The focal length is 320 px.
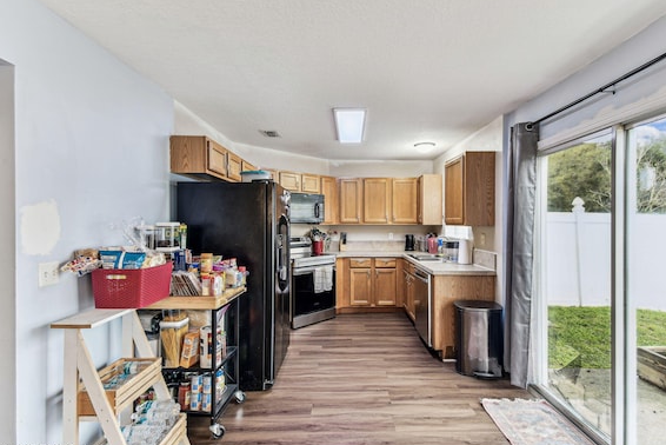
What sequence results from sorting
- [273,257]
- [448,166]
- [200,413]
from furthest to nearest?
[448,166] > [273,257] > [200,413]

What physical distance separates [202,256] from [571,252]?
2.76 m

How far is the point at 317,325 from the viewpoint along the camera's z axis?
446 centimetres

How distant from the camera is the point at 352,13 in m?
1.61

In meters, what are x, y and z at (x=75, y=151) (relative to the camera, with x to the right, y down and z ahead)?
(-1.40, -0.39, 1.82)

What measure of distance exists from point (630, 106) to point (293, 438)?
2.82 m

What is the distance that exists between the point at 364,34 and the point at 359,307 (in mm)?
4000

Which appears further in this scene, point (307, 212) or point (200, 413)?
point (307, 212)

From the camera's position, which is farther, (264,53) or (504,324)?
(504,324)

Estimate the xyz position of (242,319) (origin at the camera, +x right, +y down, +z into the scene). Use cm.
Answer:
(-77, 84, 282)

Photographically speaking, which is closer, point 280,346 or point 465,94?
point 465,94

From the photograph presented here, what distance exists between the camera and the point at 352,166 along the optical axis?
5531 mm

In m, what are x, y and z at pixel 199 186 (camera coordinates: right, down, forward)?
(-1.16, -0.31, 2.87)

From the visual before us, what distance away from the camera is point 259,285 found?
282 centimetres

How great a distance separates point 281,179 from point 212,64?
2.55 metres

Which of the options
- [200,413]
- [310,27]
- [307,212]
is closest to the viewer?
[310,27]

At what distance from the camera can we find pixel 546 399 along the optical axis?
8.16 ft

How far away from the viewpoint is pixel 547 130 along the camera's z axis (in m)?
2.47

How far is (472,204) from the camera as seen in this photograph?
3.26 m

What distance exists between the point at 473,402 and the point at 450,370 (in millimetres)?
549

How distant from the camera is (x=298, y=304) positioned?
4.37 m

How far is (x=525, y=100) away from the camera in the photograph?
2689 millimetres

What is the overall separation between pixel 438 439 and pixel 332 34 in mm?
2581
